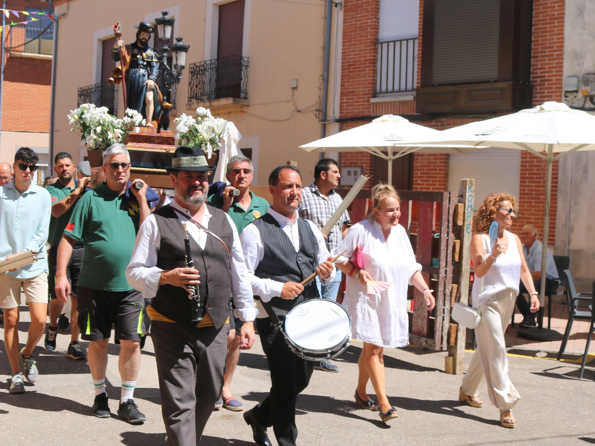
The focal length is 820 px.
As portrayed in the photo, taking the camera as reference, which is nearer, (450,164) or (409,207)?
(409,207)

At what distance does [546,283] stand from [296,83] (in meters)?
8.88

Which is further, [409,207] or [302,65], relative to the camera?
[302,65]

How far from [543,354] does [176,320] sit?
658 cm

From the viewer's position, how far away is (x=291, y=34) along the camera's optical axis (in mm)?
19328

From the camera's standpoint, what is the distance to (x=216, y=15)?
2170 centimetres

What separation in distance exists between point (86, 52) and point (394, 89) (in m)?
14.0

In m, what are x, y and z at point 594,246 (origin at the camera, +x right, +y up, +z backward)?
(4.94, -0.39, -14.05)

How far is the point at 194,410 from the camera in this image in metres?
4.60

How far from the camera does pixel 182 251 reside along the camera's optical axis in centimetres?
459

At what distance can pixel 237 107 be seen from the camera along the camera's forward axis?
20567mm

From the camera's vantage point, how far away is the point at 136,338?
19.9 ft

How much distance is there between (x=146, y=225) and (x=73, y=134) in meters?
24.8

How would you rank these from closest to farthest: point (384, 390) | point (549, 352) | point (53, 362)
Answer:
point (384, 390) → point (53, 362) → point (549, 352)

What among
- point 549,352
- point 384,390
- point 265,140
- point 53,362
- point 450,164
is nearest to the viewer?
point 384,390

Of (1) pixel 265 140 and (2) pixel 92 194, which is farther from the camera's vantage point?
(1) pixel 265 140

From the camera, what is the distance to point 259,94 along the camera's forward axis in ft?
65.9

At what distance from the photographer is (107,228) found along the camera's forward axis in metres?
6.24

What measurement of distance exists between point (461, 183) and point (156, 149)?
3.97 meters

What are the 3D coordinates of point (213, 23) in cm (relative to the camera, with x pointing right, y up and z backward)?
(-221, 527, -2167)

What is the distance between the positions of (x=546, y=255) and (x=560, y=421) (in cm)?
461

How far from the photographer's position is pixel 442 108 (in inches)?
623

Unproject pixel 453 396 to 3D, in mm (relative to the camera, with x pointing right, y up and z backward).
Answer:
(1390, -1554, -7454)
